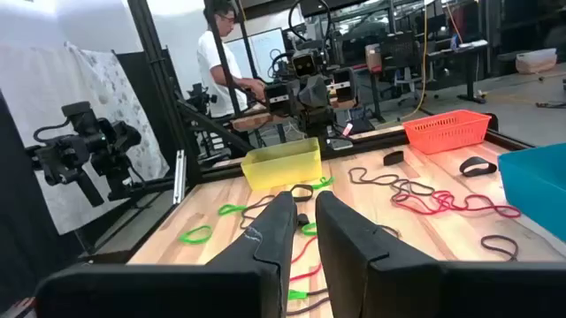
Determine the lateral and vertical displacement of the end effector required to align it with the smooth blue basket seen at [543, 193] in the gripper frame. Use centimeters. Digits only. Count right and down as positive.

[28.7, 9.7]

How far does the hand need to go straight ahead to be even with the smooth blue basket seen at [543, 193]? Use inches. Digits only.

7.6

